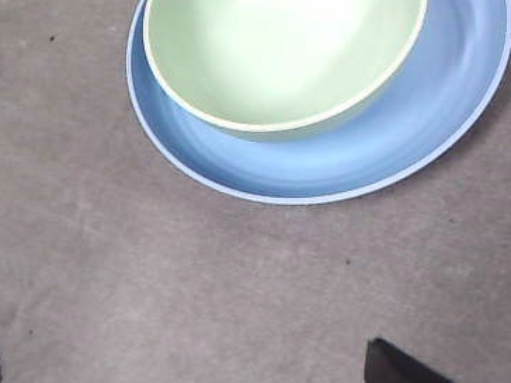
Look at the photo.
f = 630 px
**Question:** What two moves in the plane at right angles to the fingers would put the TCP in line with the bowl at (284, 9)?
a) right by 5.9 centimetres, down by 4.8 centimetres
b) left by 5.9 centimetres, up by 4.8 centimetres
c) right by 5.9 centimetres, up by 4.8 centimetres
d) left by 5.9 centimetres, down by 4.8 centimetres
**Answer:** c)

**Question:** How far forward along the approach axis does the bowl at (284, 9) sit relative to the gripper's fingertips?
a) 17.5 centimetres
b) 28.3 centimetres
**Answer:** b)

